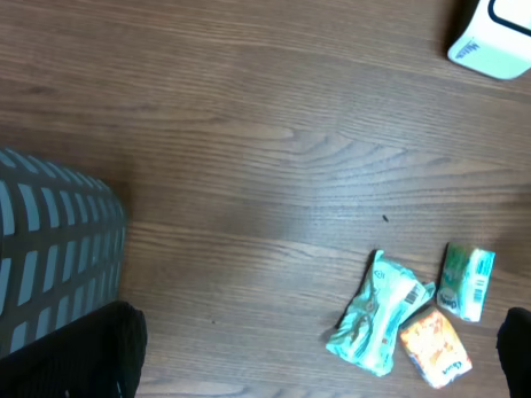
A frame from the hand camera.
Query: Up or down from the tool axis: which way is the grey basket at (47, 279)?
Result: down
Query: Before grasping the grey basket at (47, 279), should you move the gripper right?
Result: no
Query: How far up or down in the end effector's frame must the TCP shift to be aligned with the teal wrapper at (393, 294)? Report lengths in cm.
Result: down 20 centimeters
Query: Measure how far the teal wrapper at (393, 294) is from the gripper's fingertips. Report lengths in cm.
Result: about 32 centimeters
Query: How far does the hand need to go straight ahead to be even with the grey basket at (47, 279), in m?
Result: about 0.09 meters
